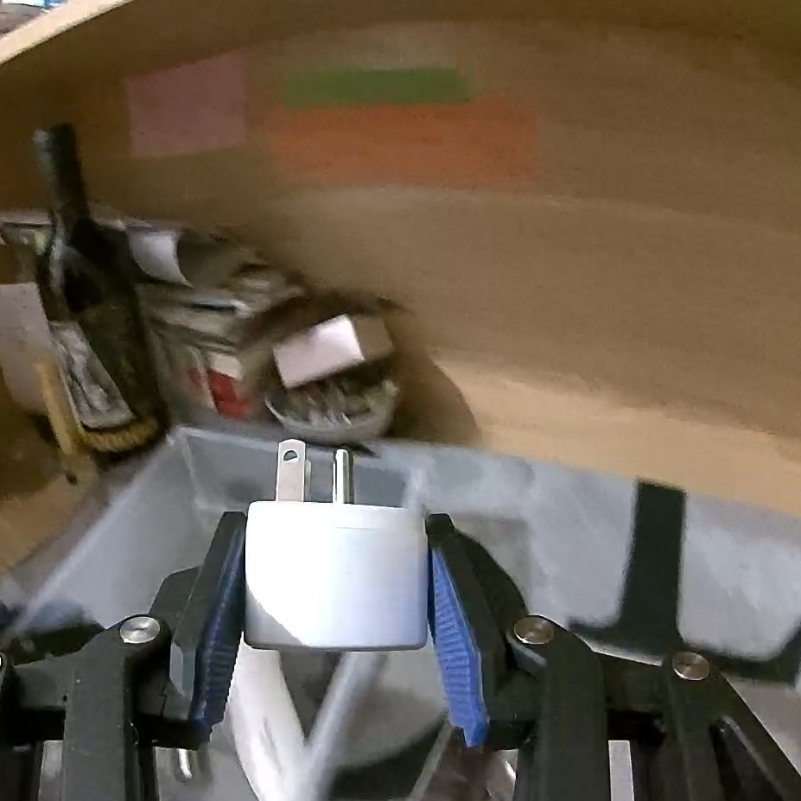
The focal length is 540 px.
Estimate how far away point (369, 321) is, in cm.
42.3
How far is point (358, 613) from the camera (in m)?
0.09
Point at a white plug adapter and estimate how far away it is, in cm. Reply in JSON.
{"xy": [336, 575], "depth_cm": 9.4}
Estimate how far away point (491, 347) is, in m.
0.42
